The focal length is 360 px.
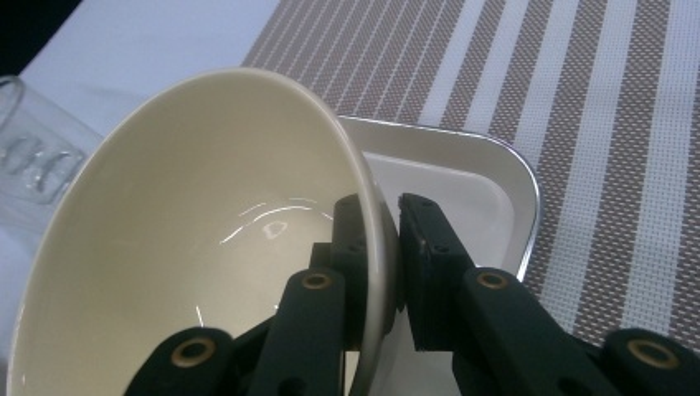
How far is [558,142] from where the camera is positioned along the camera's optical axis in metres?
0.143

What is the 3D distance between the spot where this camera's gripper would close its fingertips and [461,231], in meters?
0.046

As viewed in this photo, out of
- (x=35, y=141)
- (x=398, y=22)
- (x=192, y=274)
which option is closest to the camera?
(x=192, y=274)

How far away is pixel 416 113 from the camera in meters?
0.178

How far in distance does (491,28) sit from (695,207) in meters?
0.120

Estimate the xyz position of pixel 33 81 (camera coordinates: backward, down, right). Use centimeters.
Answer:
(-42.8, -14.0, -37.8)

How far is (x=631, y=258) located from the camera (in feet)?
0.381

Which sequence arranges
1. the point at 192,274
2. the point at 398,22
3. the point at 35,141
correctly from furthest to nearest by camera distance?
the point at 398,22 → the point at 35,141 → the point at 192,274

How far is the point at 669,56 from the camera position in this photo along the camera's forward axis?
0.142 meters

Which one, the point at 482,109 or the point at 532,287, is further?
the point at 482,109

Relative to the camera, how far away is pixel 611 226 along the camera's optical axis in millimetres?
122

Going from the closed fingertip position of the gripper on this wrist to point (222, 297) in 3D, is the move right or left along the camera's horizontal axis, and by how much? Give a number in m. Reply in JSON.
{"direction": "left", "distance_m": 0.063}

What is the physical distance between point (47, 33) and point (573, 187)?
25.85 inches

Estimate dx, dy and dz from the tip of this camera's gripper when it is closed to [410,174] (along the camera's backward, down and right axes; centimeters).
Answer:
(-5.1, -1.8, 1.9)

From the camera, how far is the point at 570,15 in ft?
0.554

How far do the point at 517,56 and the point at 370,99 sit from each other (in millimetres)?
74

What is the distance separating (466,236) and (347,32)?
0.524 ft

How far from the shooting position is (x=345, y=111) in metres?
0.198

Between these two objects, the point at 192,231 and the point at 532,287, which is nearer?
the point at 532,287

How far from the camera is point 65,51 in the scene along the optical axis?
0.433m

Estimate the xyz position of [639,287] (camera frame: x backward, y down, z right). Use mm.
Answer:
(-112, 28, 91)

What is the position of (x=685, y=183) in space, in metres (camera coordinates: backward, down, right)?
(-0.120, -0.005, 0.113)

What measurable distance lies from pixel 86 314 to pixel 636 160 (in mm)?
194

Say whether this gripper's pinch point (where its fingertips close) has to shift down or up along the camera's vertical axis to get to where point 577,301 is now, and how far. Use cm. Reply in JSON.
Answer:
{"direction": "down", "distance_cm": 2.7}

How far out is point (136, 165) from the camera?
0.125 metres

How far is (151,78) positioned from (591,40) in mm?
322

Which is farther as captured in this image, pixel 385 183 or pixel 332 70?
pixel 332 70
